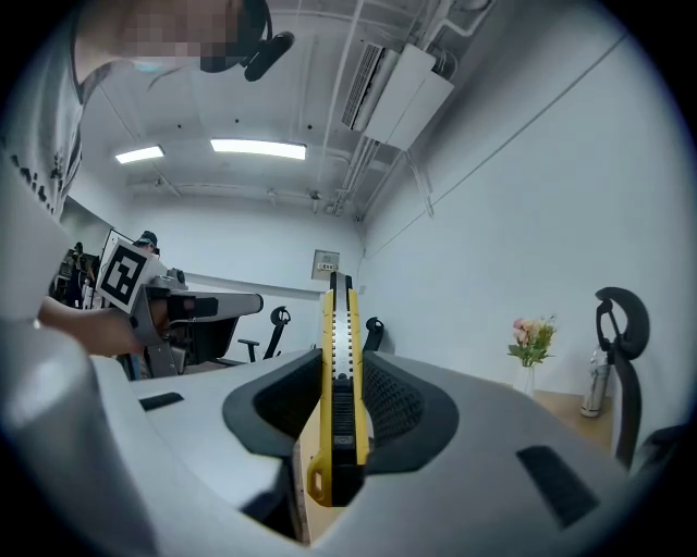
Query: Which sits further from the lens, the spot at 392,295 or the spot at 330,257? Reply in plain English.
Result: It's the spot at 330,257.
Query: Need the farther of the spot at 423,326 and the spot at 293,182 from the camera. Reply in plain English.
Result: The farther one is the spot at 293,182.
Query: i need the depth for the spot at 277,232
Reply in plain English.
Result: 2.86 m from the camera.
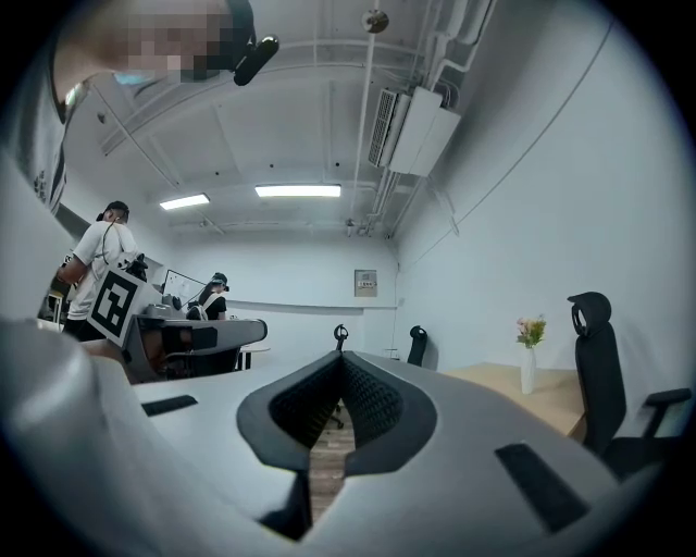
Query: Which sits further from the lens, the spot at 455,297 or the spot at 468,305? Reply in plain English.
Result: It's the spot at 455,297.
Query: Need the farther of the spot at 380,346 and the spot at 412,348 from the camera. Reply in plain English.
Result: The farther one is the spot at 380,346.
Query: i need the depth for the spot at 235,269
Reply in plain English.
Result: 3.25 m from the camera.
